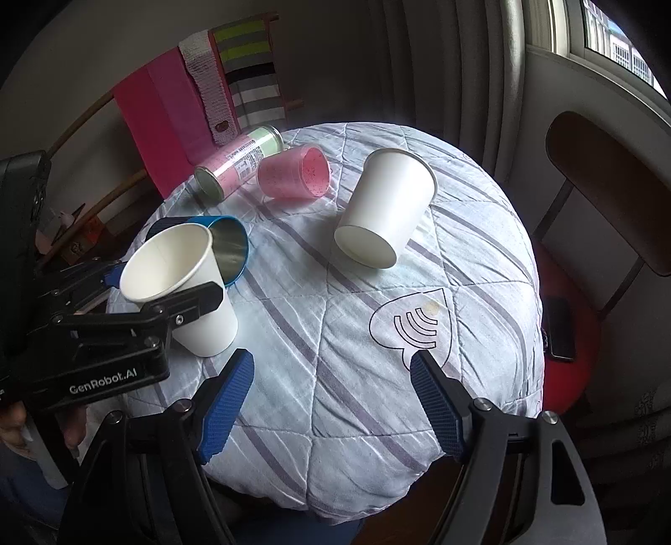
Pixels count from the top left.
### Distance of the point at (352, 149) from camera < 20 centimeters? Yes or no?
No.

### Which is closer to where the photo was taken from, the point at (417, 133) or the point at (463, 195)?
The point at (463, 195).

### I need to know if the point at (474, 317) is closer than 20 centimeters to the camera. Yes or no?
Yes.

